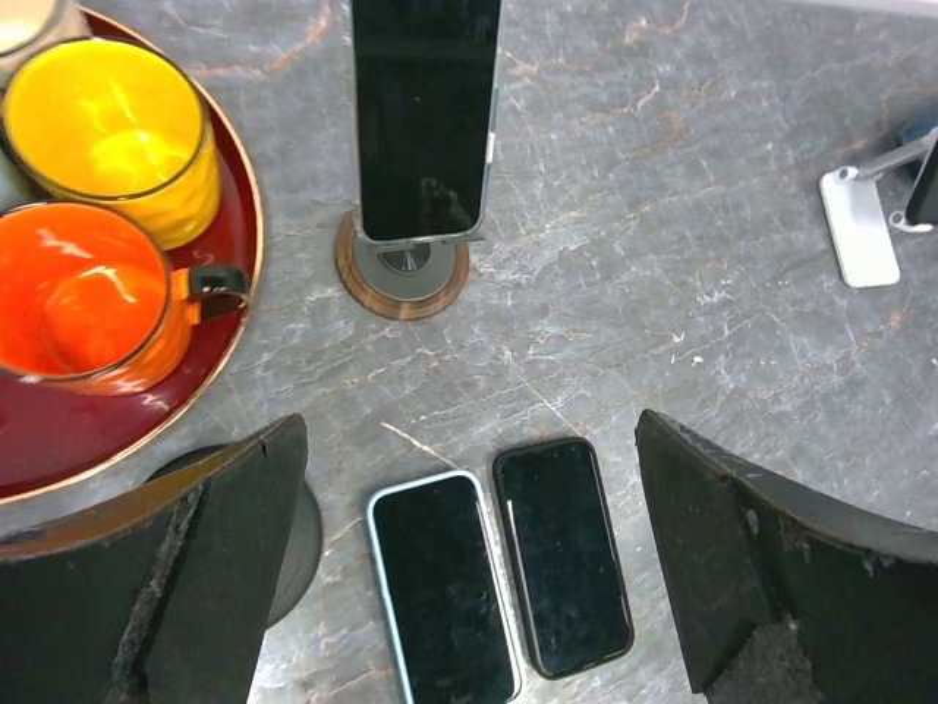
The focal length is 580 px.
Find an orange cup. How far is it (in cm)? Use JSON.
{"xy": [98, 316], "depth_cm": 33.0}
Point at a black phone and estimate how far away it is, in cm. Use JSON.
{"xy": [548, 484], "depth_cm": 39.3}
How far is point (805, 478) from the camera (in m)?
0.470
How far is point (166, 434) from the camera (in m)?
0.341
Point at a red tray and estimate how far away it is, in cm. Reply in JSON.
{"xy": [60, 436], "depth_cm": 32.1}
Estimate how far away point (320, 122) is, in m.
0.404
